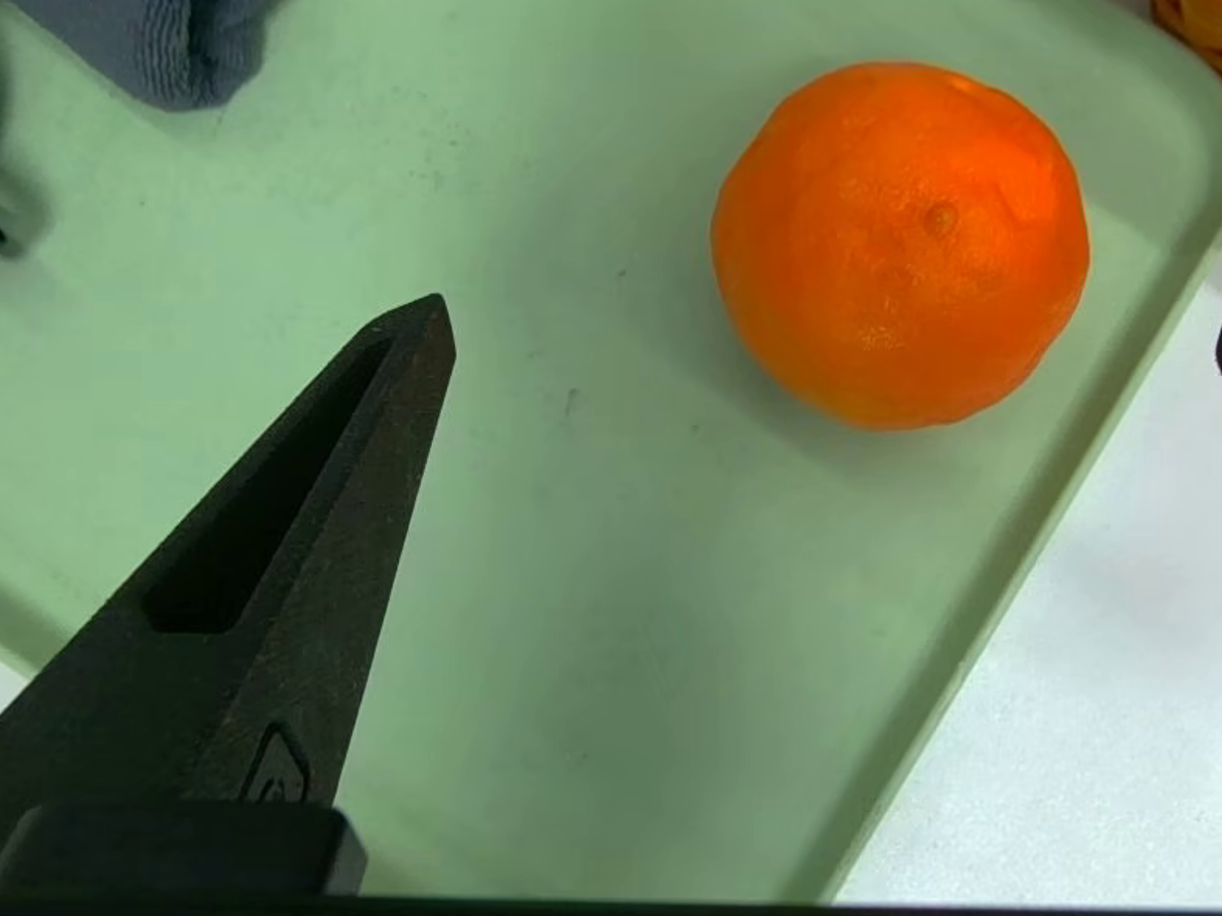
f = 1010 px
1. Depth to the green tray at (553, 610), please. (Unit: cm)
About 23.1cm.
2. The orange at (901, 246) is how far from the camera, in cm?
About 17.1cm.
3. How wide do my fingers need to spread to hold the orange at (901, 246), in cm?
About 6.7cm.
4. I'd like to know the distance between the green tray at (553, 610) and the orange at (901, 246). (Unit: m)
About 0.120m.
